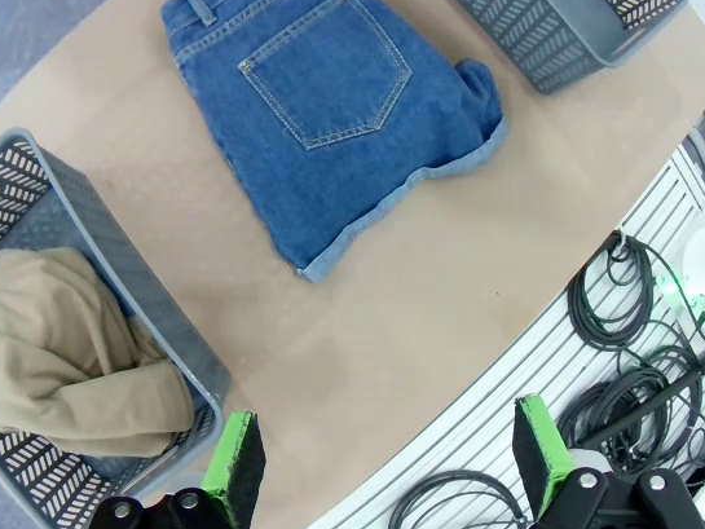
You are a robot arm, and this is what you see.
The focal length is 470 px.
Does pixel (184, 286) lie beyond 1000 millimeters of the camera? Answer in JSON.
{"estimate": false}
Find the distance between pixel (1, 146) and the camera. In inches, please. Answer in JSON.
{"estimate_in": 11.9}
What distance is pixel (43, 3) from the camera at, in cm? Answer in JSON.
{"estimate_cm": 120.7}
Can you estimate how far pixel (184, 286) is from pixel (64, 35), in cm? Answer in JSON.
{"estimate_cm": 136.6}
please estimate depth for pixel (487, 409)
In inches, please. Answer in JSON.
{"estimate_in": 24.7}
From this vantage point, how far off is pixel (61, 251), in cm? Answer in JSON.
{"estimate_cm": 37.6}
